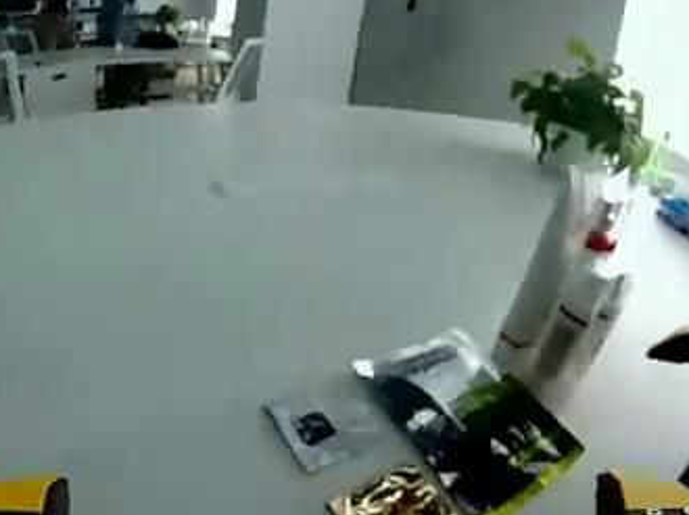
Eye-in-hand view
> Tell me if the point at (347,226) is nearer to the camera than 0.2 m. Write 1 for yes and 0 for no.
0
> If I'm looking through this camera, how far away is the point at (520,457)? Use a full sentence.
The distance from the camera to the point at (520,457) is 0.271 m.
